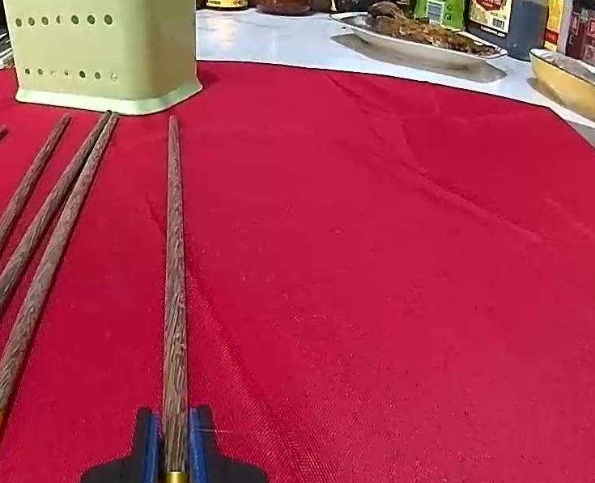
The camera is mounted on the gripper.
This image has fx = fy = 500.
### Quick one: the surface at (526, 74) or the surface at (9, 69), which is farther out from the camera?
The surface at (526, 74).

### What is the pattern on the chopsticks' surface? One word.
Woodgrain

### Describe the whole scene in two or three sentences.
A red cloth covers much of a light-coloured surface, with several dark wooden chopsticks lying on it and a pale green container with holes standing at the upper left. A black and blue gripper is around the end of one chopstick at the bottom. In the background are a plate of brown food, a yellowish bowl and various bottles and packages.

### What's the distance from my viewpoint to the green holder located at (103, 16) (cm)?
28.3cm.

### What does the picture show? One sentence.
A gripper is at a wooden chopstick on a red cloth, with more chopsticks and a green perforated container nearby.

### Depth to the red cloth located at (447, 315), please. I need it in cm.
18.1cm.

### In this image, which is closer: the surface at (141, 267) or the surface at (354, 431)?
The surface at (354, 431).

